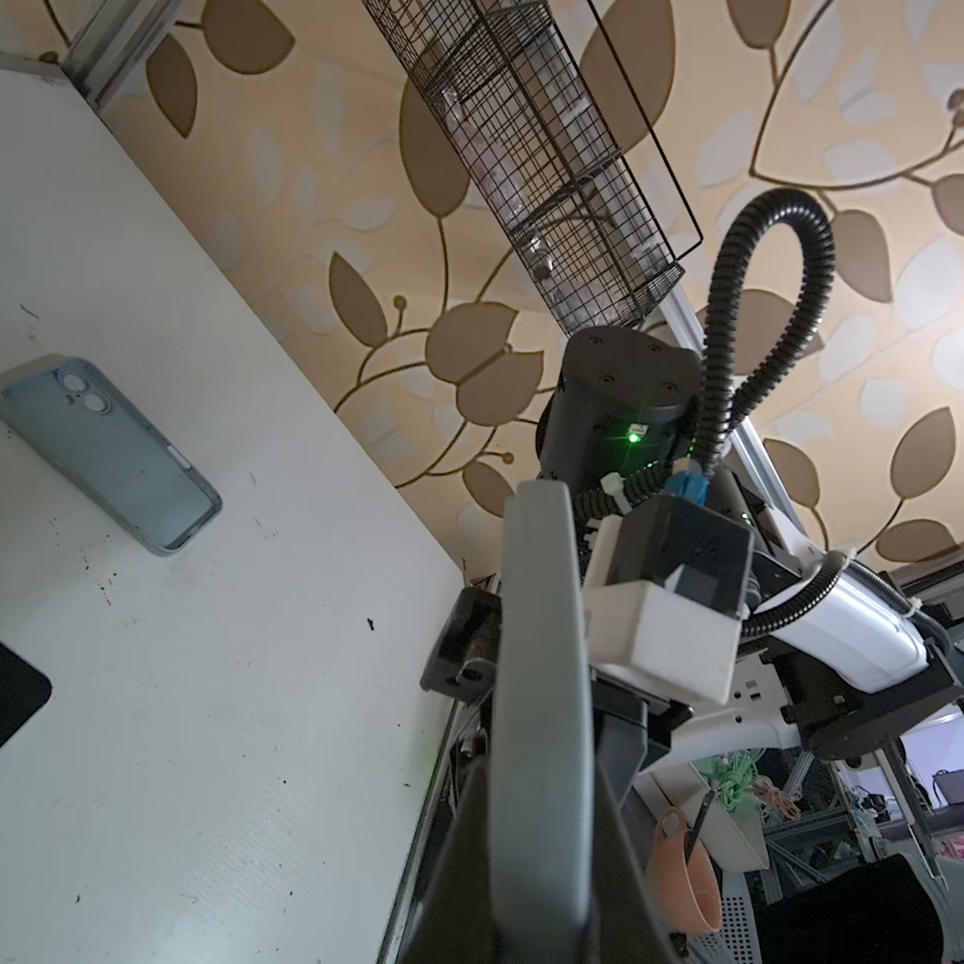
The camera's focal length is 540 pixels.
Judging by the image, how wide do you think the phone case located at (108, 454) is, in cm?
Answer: 7.8 cm
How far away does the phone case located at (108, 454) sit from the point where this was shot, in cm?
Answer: 40.4 cm
